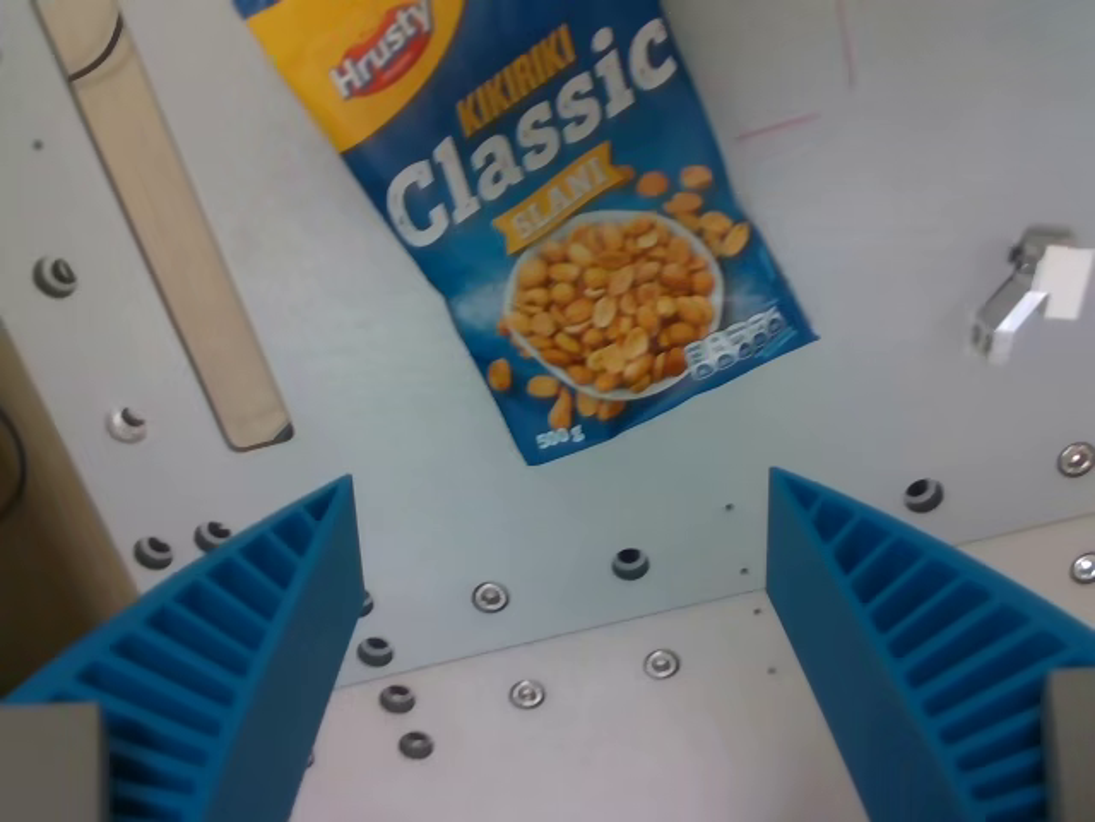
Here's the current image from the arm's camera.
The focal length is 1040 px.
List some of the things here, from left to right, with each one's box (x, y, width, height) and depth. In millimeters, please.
1. wooden strip: [39, 0, 254, 450], 412 mm
2. blue peanut bag: [236, 0, 580, 464], 389 mm
3. metal latch: [972, 226, 121, 139], 426 mm

